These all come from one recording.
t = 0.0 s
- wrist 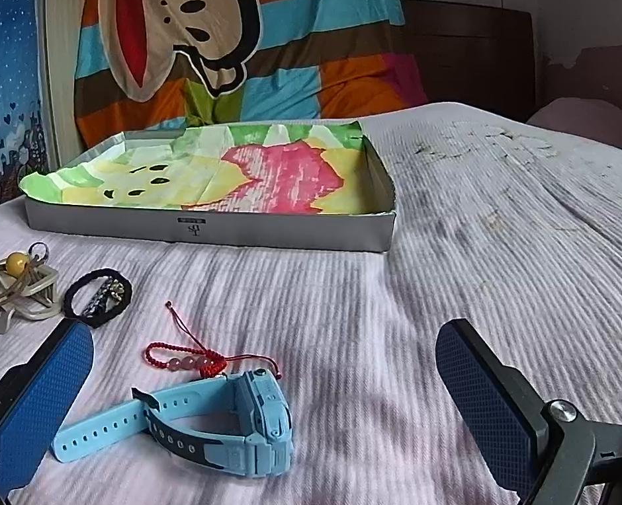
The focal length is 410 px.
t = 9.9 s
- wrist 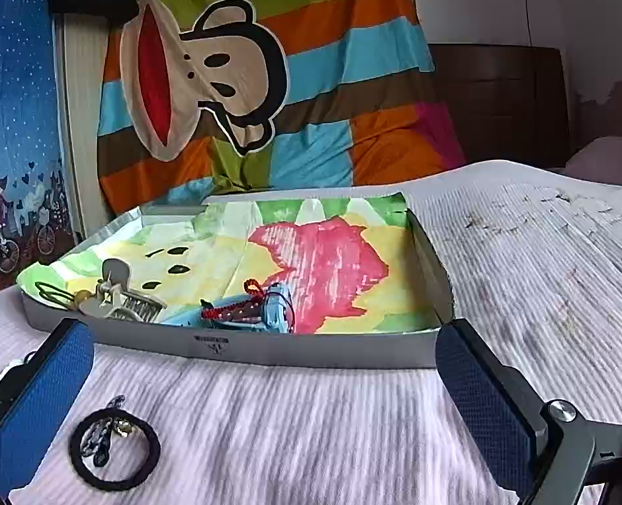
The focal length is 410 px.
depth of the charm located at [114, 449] 19.2 cm.
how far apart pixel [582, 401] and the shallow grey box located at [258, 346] 20.5 cm.
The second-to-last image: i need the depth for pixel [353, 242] 32.1 cm.
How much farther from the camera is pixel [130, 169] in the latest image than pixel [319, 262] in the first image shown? 103.8 cm.
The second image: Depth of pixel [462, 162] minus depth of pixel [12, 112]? 51.7 cm.
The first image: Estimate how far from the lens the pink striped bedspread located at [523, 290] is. 23.4 cm.
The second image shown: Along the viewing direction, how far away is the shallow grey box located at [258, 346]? 26.1 cm.
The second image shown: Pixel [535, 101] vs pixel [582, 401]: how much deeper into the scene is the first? 127.4 cm.
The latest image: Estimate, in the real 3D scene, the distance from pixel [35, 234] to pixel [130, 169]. 46.6 cm.
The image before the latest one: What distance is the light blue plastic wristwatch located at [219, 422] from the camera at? 18.6 cm.
